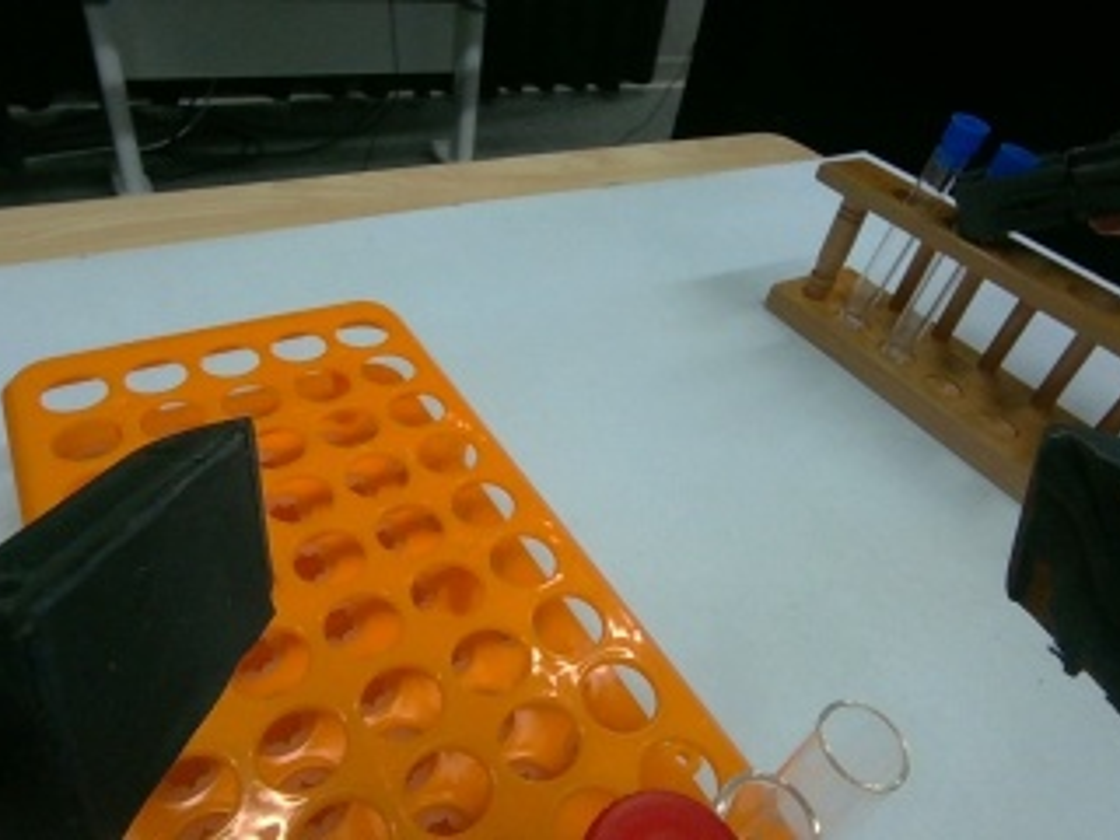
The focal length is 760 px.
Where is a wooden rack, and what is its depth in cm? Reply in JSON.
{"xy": [981, 407], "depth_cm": 36.2}
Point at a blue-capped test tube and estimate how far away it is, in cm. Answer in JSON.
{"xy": [967, 131], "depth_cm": 32.4}
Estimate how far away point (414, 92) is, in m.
2.252
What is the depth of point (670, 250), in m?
0.463
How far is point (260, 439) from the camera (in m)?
0.226
